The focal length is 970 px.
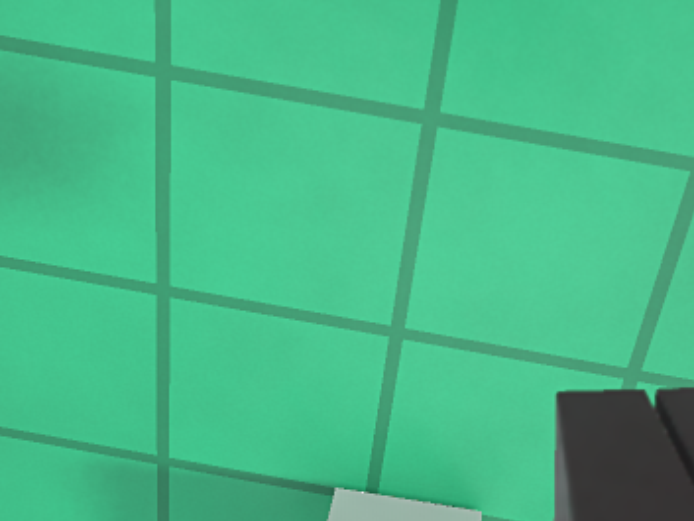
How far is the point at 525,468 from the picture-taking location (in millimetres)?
187

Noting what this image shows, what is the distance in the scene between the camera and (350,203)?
161 mm

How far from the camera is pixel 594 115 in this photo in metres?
0.145

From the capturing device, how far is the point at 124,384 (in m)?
0.193

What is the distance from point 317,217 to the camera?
16.4 cm

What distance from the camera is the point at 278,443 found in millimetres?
194

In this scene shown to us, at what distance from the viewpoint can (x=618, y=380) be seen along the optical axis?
171mm
